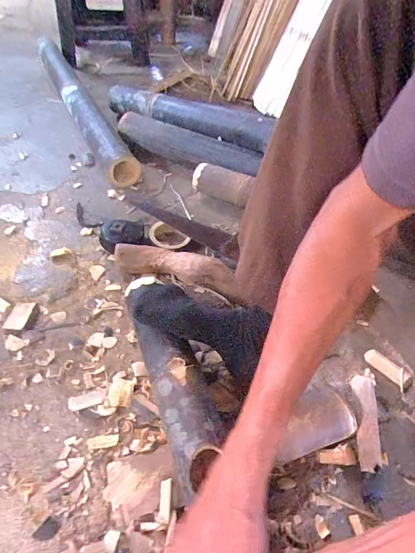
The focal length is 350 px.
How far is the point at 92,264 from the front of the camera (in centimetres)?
65.9

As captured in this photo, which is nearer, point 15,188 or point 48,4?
point 15,188

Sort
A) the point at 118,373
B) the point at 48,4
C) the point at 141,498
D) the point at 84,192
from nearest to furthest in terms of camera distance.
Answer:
the point at 141,498 < the point at 118,373 < the point at 84,192 < the point at 48,4

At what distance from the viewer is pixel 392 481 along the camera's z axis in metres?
0.434

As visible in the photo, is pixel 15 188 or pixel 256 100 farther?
pixel 256 100

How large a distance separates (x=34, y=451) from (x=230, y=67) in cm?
120.4

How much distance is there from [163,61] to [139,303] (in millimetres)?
1565

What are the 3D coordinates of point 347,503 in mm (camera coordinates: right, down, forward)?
(166, 270, 417)

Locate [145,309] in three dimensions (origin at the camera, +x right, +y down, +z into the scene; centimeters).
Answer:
(-8.0, 4.3, 45.6)

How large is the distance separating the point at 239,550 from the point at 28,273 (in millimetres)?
563

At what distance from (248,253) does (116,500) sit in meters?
0.318

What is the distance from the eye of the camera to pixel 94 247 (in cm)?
68.9

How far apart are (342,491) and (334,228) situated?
1.109ft

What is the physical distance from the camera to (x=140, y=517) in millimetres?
378

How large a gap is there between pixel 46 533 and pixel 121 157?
2.373 ft

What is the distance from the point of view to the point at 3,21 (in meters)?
1.642

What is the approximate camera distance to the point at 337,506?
41.4 cm

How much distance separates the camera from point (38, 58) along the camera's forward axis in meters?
1.487

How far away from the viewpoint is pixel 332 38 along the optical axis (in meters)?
0.304

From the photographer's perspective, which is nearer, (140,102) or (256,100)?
(140,102)

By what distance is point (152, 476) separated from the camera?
388 mm

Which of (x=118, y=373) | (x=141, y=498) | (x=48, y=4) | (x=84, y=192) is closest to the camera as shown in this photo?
(x=141, y=498)

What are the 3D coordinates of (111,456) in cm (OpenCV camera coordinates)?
(-11.9, 22.4, 43.5)
